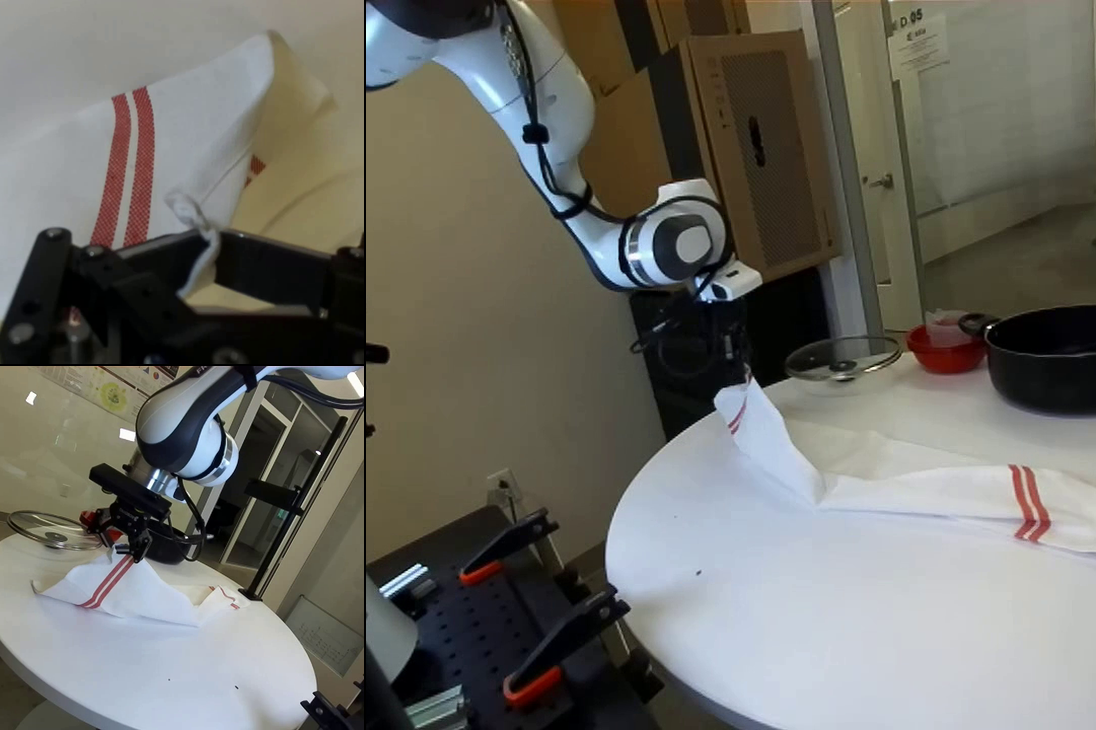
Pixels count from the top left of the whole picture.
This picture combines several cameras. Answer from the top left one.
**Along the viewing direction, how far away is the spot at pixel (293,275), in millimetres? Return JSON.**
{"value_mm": 108}

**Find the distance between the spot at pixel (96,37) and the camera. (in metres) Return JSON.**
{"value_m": 0.231}

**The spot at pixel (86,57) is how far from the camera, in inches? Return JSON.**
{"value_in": 9.2}

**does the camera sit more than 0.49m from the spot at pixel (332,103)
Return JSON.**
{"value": false}

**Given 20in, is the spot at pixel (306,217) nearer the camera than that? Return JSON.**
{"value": true}

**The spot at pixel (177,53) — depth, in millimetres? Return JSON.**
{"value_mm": 248}

